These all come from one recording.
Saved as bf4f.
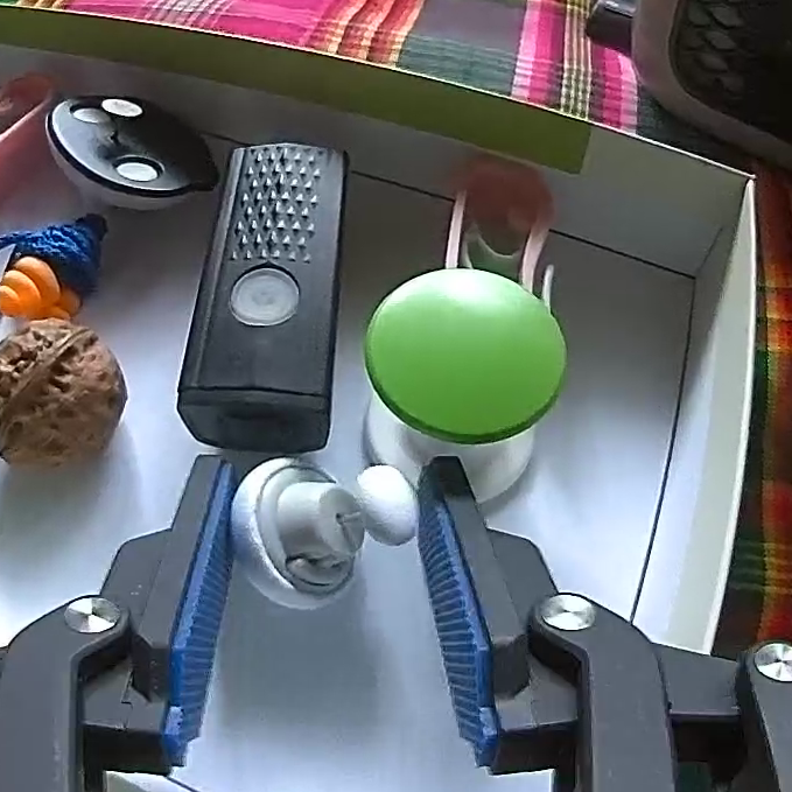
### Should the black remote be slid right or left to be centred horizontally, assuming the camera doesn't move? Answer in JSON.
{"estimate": "right"}

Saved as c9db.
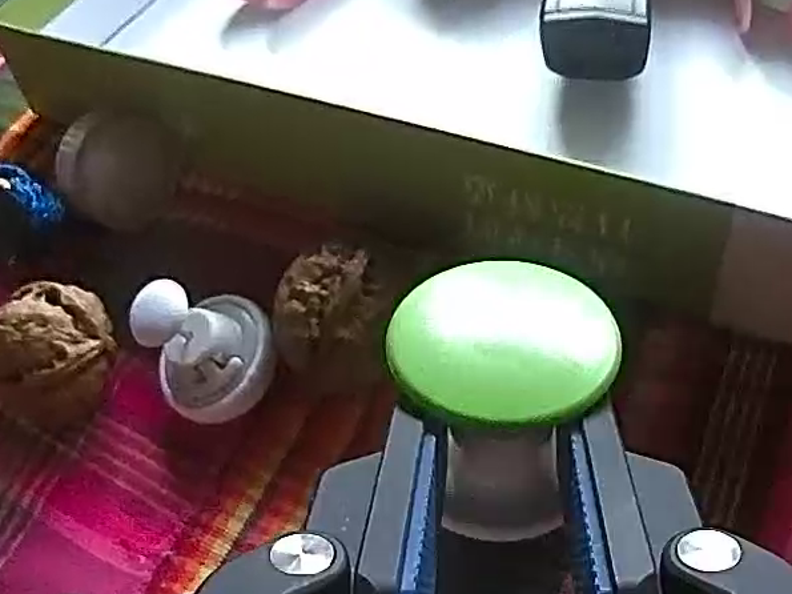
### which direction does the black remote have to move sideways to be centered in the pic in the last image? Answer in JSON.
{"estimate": "left"}

